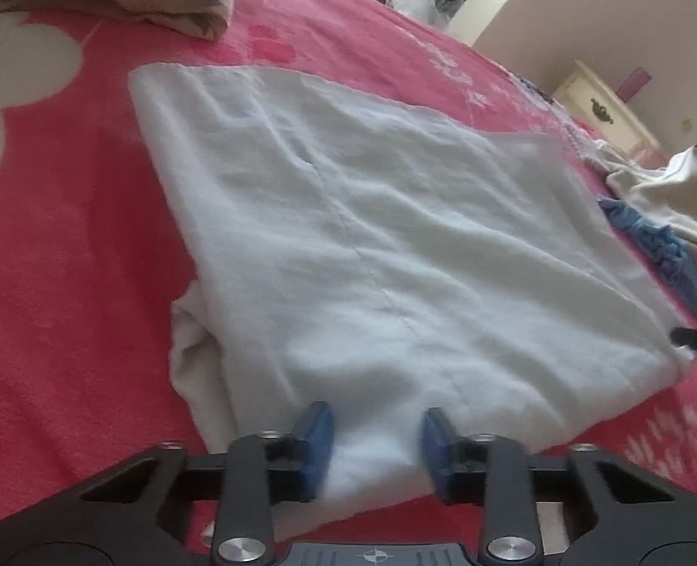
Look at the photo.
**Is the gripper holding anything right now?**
No, its jaws look open and empty.

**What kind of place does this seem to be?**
It looks like a bedroom, with things laid out on a red or pink bedspread with a floral pattern.

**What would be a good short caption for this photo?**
An open gripper reaches toward a piece of pale fabric laid out in front of it.

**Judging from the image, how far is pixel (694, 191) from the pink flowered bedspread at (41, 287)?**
The segment joining pixel (694, 191) and the pink flowered bedspread at (41, 287) has a length of 32.8 inches.

